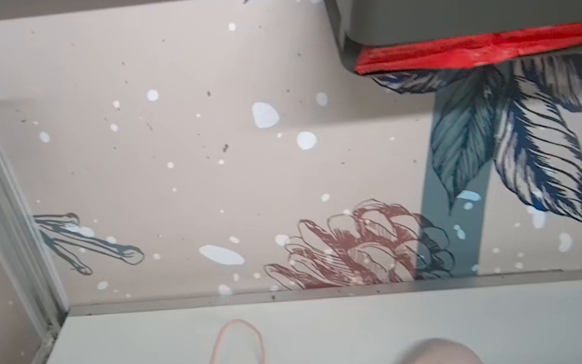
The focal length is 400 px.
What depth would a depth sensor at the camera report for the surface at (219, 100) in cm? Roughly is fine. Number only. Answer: 47
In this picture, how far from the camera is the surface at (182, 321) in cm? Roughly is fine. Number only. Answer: 53
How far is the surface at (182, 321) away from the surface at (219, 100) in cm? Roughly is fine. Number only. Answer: 28
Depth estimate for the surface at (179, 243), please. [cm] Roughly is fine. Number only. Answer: 55
